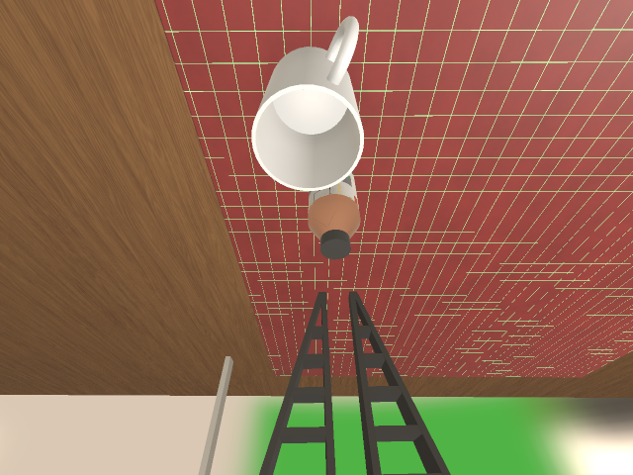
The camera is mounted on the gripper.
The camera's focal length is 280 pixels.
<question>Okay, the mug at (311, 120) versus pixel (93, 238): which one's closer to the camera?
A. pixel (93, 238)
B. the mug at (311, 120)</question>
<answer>B. the mug at (311, 120)</answer>
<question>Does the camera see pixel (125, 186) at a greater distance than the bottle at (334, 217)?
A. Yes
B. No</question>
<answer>A. Yes</answer>
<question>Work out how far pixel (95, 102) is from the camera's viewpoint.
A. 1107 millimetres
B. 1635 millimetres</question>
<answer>A. 1107 millimetres</answer>
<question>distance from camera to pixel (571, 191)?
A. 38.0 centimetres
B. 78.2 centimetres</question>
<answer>A. 38.0 centimetres</answer>
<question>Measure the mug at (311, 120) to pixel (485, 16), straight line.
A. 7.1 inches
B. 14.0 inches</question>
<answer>A. 7.1 inches</answer>
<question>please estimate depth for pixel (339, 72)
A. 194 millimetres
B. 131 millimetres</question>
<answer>A. 194 millimetres</answer>
